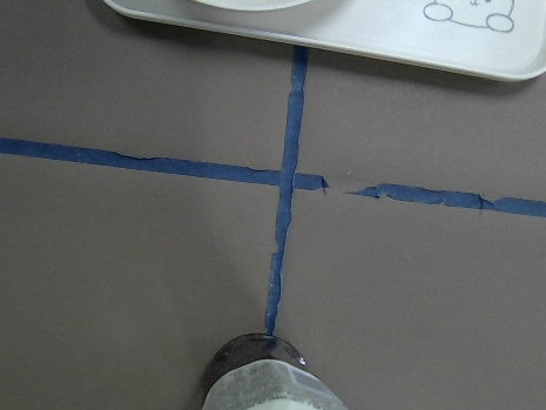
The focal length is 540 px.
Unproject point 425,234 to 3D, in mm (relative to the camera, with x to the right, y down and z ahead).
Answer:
(98, 19, 356)

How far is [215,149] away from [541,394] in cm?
26.0

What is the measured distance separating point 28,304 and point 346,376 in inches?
8.11

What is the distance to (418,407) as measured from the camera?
344 millimetres

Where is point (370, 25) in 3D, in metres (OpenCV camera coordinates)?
(0.063, -0.117, 0.366)

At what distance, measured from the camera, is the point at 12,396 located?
32.4 cm

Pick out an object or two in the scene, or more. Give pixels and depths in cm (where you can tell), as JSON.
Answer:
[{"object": "tea", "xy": [249, 351]}, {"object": "tray", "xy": [517, 47], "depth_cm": 37.3}]

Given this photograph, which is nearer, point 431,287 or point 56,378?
point 56,378

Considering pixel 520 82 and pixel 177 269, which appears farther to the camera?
pixel 520 82

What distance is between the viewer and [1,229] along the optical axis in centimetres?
33.4

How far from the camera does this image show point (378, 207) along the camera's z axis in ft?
1.166

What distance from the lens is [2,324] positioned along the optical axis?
0.328 m

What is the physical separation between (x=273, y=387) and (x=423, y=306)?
186mm

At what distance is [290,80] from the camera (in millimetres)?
360

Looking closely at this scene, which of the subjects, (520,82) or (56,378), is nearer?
(56,378)

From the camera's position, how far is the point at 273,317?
13.48 inches

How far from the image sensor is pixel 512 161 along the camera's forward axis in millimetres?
366

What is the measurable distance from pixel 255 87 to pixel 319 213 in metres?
0.092
